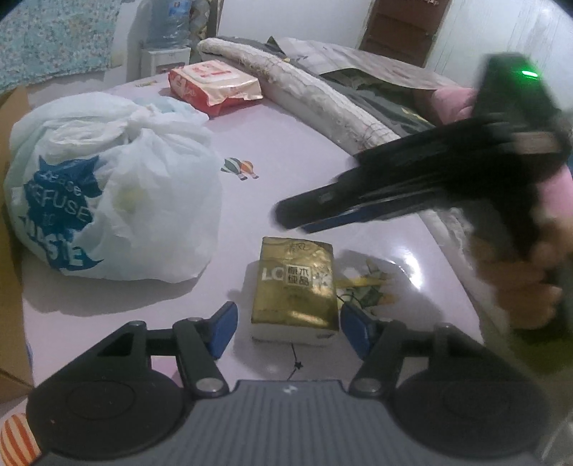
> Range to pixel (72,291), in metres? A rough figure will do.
0.16 metres
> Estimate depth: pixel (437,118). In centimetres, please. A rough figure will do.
53 centimetres
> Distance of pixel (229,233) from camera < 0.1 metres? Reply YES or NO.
NO
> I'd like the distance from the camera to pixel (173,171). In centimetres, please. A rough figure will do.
16 centimetres
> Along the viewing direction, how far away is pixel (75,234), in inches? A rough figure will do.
5 inches
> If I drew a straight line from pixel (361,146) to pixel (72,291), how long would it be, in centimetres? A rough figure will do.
34 centimetres
